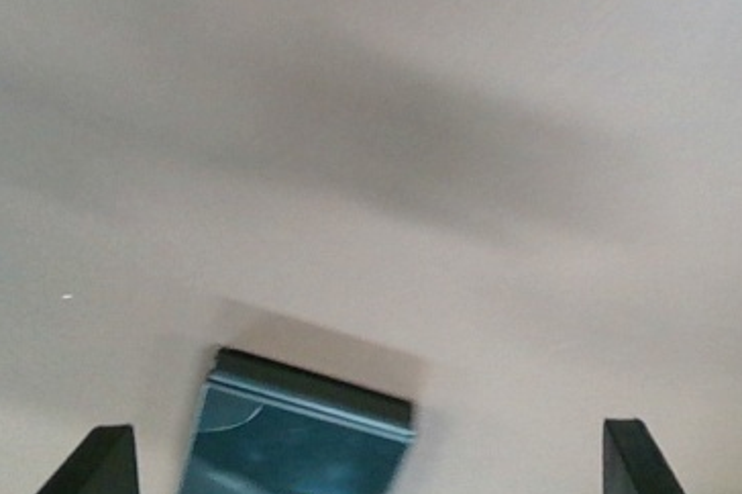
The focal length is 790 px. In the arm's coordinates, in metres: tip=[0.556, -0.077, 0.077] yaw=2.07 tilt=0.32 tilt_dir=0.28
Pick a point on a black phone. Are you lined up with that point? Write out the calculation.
Black phone: at (292, 468)
Spot straight below the gripper: (403, 232)
Gap right in the image: about -0.039 m
Gap up in the image: about -0.088 m
Image right, in the arm's axes = (cos(yaw), sin(yaw)) = (cos(2.07), sin(2.07)) = (-0.479, 0.878)
Image up, in the arm's axes = (-sin(yaw), cos(yaw)) = (-0.878, -0.479)
Move = gap right * image right + gap up * image up = -0.039 * (-0.479, 0.878) + (-0.088) * (-0.878, -0.479) = (0.096, 0.008) m
Goal = tip + move = (0.556, -0.077) + (0.096, 0.008) = (0.652, -0.069) m
Length of the move = sqrt(0.096^2 + 0.008^2) = 0.096 m
Lined up (within 0.02 m)? 0.096 >= 0.02, so no
